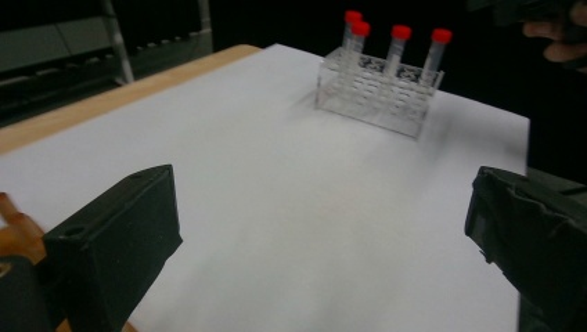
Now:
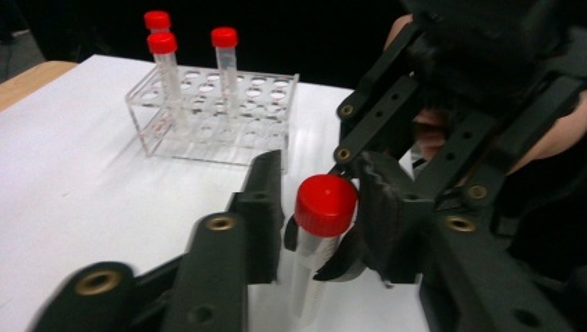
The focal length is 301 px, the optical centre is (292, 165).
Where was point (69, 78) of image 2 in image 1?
[262, 55]
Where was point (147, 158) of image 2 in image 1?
[315, 109]
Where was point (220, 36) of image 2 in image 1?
[400, 30]
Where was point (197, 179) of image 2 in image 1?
[349, 129]
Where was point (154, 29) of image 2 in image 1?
[352, 20]
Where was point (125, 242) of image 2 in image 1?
[301, 149]
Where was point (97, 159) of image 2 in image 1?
[282, 103]
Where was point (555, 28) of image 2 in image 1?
out of view
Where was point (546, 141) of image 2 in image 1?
out of view
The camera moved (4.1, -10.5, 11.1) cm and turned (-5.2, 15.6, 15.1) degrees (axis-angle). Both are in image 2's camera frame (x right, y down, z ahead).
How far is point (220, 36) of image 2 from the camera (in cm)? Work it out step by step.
Same point in image 1: (400, 30)
Lens distortion: small
With the camera's turn undone = (400, 30) rotated by (5.2, -15.6, -15.1) degrees = (276, -11)
Parallax in x = 276 - 220 = 56 px
Pixels from centre = 276 - 292 = -16 px
Depth = (focal length * move right - pixels from centre * move ahead) / parallax = (301 * 4.1 - (-16) * 11.1) / 56 = (1234.1 - (-177.6)) / 56 = 1411.7 / 56 = 25.2 cm
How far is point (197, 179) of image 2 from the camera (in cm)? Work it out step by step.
Same point in image 1: (349, 129)
Lens distortion: small
With the camera's turn undone = (349, 129) rotated by (5.2, -15.6, -15.1) degrees = (252, 99)
Parallax in y = 99 - 179 = -80 px
Pixels from centre = 99 - 165 = -66 px
Depth = (focal length * move down - pixels from centre * move ahead) / parallax = (301 * (-10.5) - (-66) * 11.1) / (-80) = (-3160.5 - (-732.6)) / (-80) = -2427.9 / (-80) = 30.3 cm
